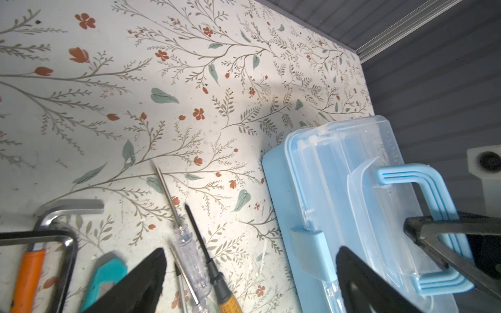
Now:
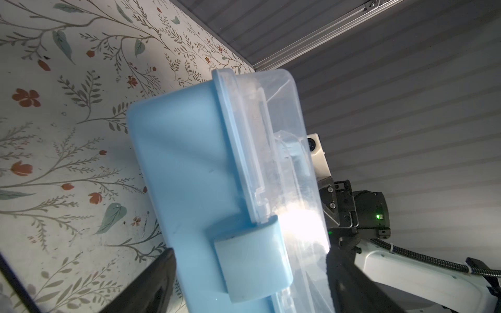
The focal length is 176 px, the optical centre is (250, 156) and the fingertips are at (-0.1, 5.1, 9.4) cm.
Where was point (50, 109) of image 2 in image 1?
[209, 120]
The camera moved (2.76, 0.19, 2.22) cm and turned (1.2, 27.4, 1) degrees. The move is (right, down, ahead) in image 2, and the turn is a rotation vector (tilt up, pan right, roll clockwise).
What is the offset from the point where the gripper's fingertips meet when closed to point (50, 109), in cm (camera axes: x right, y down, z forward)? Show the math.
Same point in image 1: (209, 120)
Lens distortion: small
With the camera's turn undone = (209, 120) rotated by (-1.2, -27.4, -1) degrees = (99, 116)
Disparity in x = 99 − 50 = 49 px
Pixels from centre = 99 − 250 = -151 px
Depth = (focal length × move right − pixels from centre × move ahead) ÷ disparity = (176 × 2.76 − (-151) × 2.22) ÷ 49 = (485.76 − (-335.22)) ÷ 49 = 820.98 ÷ 49 = 16.8 cm
Right of the camera ≈ -19.2 cm
Down from the camera ≈ -4.2 cm
Offset = (right, down, depth) − fingertips = (-19.2, -4.2, 16.8) − (-0.1, 5.1, 9.4) = (-19.1, -9.3, 7.4) cm
Between the fingers? no
